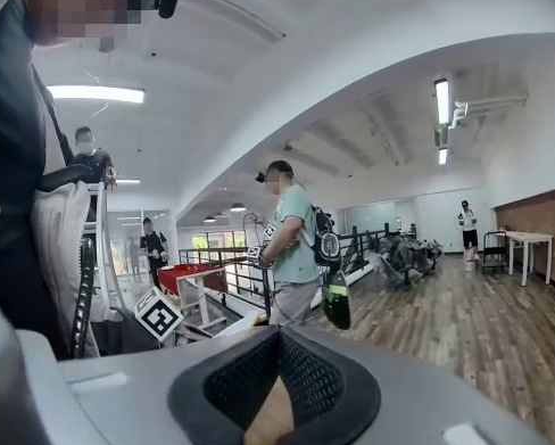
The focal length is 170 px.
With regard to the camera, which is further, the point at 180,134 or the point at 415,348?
the point at 180,134

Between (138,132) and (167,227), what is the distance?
2.957 metres

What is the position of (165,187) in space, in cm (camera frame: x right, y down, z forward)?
(-364.9, -121.0, 505.1)

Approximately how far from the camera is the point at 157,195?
16.099 ft

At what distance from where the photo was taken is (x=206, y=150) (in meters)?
3.262

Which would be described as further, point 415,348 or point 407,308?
point 407,308

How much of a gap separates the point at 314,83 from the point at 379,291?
3065 mm

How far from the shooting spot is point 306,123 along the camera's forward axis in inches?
60.68

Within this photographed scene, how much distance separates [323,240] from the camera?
1015 mm

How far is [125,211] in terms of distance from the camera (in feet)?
14.273

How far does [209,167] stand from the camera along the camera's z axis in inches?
119.16

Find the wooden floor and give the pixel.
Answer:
(462, 334)

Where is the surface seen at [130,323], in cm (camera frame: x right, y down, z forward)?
(-27.0, 17.6, 22.2)

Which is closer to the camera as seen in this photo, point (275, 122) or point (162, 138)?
point (275, 122)

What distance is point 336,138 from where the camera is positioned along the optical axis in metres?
4.183

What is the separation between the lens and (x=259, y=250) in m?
0.952

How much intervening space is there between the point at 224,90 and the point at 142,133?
2.258 metres

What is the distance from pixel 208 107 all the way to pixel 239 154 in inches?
67.00

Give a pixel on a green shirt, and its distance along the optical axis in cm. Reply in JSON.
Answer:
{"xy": [290, 241], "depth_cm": 90.9}
